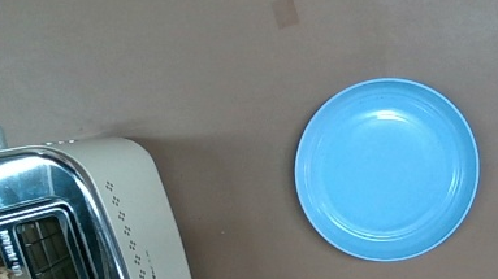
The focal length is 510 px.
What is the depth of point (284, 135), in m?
0.558
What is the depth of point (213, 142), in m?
0.558
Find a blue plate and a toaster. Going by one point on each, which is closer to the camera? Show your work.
Blue plate: at (388, 156), depth ≈ 55.5 cm
Toaster: at (73, 214), depth ≈ 38.5 cm
Comparison: 38.5 < 55.5
Answer: toaster
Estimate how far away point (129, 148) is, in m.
0.506
